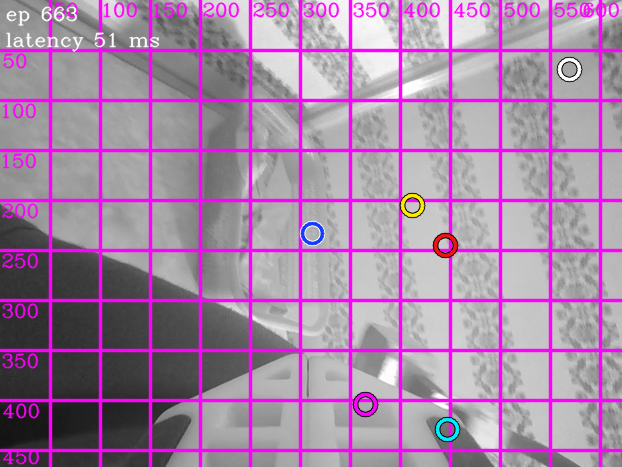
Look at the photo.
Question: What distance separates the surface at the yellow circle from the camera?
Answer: The surface at the yellow circle sits about 695mm away.

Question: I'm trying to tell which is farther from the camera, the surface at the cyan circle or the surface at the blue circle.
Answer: Farther: the surface at the blue circle

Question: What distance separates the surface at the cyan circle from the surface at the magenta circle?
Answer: Best guess: 16mm.

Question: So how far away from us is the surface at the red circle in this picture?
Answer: That's 661mm.

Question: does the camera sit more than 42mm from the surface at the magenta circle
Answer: Yes

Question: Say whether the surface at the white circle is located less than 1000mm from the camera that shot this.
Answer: Yes

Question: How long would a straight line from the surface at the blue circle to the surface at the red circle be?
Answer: About 238mm, straight-line.

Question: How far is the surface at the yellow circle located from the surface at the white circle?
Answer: The distance is about 317mm.

